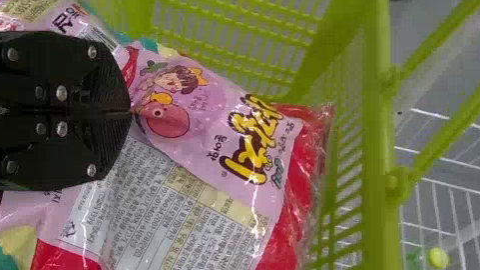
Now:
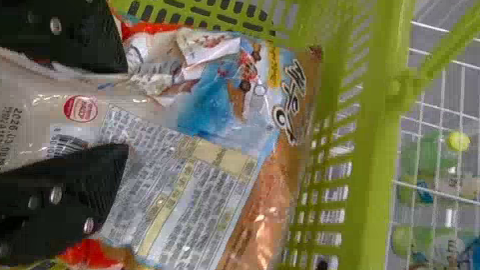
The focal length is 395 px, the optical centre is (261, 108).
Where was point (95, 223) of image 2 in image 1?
on the gripper
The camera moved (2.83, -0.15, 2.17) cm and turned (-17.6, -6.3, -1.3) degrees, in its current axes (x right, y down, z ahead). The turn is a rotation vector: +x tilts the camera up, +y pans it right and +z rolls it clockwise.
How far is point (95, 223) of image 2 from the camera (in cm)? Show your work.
In image 1: it moves with the camera, so can't triangulate
Depth by eye: about 14.9 cm
